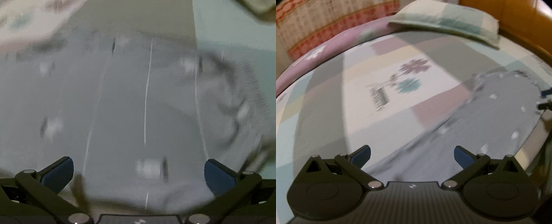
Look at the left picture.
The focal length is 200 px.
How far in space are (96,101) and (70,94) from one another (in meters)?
0.035

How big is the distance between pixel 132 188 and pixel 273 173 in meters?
0.126

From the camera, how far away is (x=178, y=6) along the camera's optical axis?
35.9 centimetres

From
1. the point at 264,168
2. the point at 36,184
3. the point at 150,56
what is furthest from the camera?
the point at 150,56

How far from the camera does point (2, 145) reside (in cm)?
18.1

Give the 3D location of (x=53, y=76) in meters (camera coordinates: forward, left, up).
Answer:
(0.239, 0.107, 0.045)

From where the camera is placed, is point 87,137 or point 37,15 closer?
point 87,137

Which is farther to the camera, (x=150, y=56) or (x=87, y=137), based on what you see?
(x=150, y=56)

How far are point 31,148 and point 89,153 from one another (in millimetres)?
63

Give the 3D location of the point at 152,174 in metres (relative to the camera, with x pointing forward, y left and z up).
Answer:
(0.159, -0.012, -0.050)

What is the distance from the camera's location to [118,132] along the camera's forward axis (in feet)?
0.607

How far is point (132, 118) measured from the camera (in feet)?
0.634

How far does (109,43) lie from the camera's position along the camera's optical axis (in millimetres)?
264

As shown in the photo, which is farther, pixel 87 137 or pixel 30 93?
pixel 30 93

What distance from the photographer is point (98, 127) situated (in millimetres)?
190

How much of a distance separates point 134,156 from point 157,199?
42 millimetres

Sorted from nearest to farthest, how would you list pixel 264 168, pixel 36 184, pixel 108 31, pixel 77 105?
pixel 36 184 < pixel 264 168 < pixel 77 105 < pixel 108 31

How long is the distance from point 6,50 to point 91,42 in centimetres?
18.2

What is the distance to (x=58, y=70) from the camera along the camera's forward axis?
0.803 feet

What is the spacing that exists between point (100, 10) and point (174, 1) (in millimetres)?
153

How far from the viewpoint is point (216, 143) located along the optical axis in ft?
0.554

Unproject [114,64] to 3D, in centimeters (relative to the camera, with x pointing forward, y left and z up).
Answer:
(24.1, 2.8, 5.7)

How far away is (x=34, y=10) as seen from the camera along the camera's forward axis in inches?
16.61
